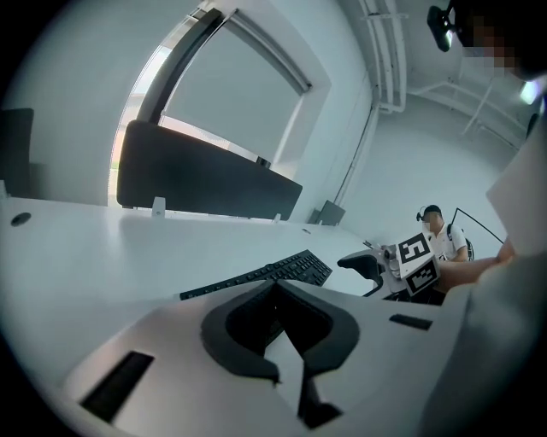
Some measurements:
Query: How far into the scene is the keyboard at pixel (265, 274), counting from the camera?
Result: ~10.6 inches
Query: Range to the point at (191, 275)?
Result: ~8.2 inches
Query: Compare the depth of the point at (186, 261) and the point at (385, 148). Which is farther?
Result: the point at (385, 148)
Query: Need depth of the point at (167, 138) from the camera.
Result: ~9.5 inches
Query: Of the point at (352, 229) and the point at (335, 114), which lies nearer to the camera?
Result: the point at (335, 114)
Query: Let me check the distance from the keyboard at pixel (265, 274) to the point at (313, 105).
Result: ~39.4 inches
Query: How far does the camera sit from the point at (313, 105)?
Result: ~26.4 inches
